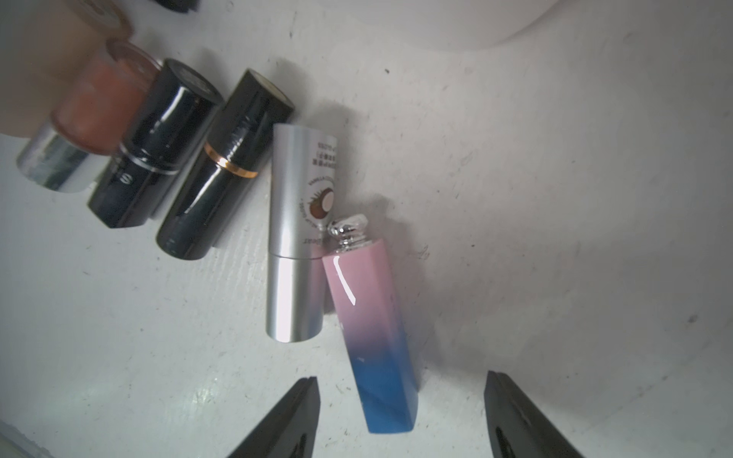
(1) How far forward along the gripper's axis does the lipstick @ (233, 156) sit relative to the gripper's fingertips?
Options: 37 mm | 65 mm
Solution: 37 mm
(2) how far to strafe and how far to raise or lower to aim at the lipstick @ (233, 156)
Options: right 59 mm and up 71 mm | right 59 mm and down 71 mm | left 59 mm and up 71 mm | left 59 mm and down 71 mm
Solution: left 59 mm and up 71 mm
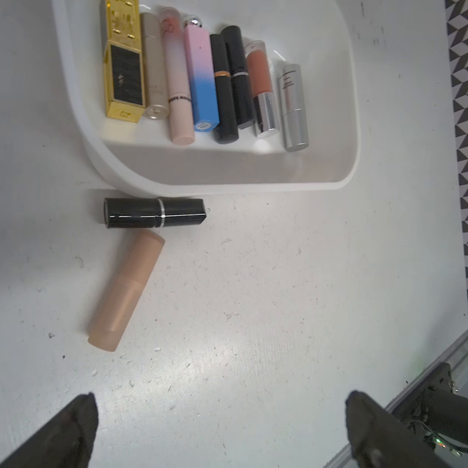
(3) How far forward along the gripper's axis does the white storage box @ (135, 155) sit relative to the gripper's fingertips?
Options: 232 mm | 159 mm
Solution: 159 mm
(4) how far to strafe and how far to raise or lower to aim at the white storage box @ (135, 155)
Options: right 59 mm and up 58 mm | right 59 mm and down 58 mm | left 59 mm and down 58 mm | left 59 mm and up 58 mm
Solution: left 59 mm and up 58 mm
